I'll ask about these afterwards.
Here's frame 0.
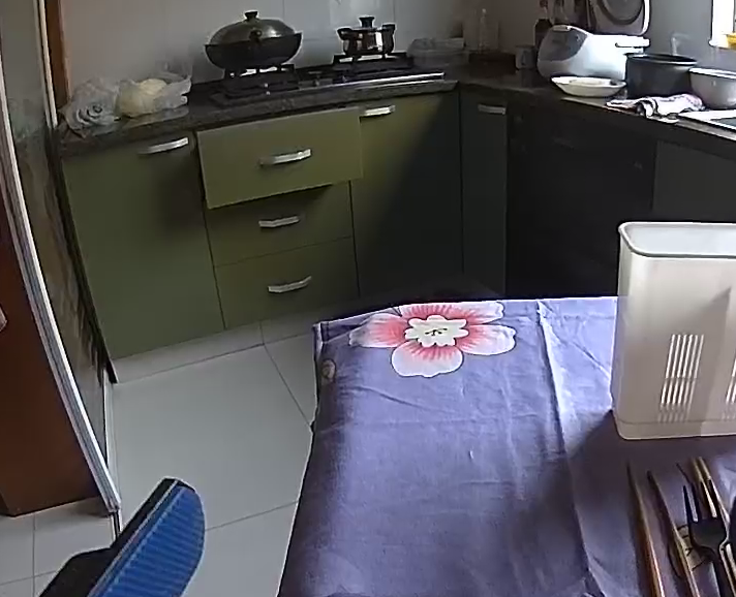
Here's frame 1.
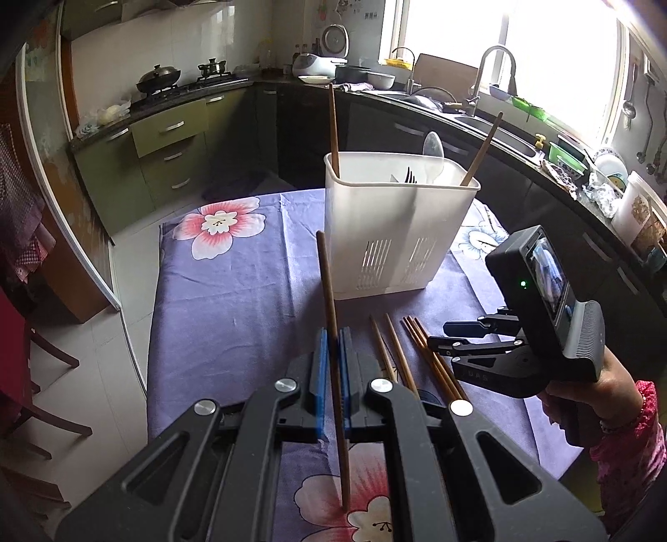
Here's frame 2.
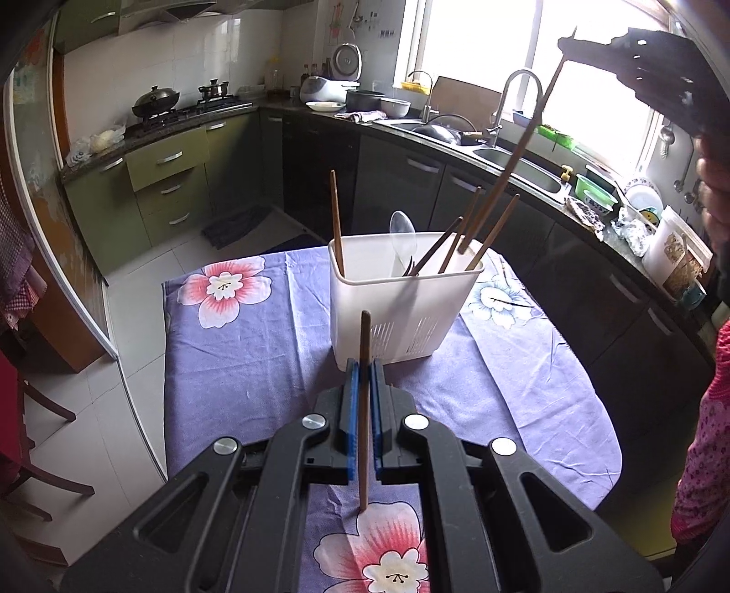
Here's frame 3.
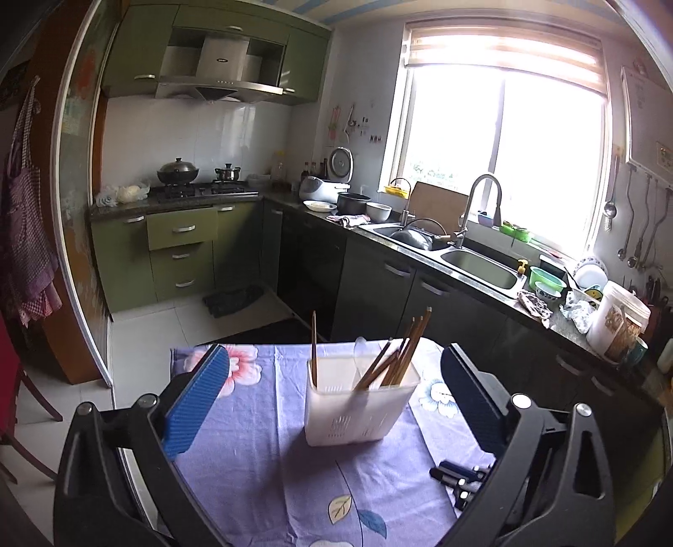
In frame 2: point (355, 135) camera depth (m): 1.0
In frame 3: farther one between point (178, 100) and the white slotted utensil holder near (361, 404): point (178, 100)
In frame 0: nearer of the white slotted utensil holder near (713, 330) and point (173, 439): white slotted utensil holder near (713, 330)
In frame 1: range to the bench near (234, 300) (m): 0.3
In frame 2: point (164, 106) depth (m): 1.0
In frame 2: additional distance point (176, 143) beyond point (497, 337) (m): 0.7
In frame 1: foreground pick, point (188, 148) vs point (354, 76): point (354, 76)
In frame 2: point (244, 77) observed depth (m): 1.5
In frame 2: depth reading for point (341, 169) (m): 1.2
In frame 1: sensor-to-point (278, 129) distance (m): 1.5
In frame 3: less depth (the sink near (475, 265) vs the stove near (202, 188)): sink
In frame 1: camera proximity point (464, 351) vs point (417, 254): point (464, 351)
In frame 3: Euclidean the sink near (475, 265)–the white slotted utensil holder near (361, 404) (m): 1.1
